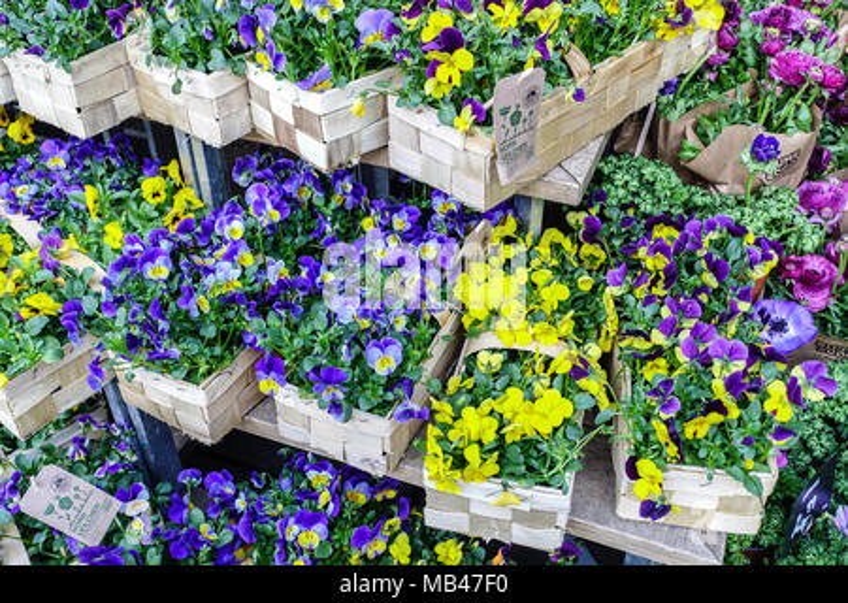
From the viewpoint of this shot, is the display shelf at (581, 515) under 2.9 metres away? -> Yes.
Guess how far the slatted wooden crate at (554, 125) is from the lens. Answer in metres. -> 1.288 metres.
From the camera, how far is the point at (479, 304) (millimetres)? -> 1399 millimetres.
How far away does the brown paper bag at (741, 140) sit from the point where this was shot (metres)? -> 1.473 metres.
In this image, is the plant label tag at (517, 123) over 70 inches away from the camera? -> No.
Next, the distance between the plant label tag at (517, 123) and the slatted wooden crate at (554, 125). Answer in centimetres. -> 8.4 centimetres.
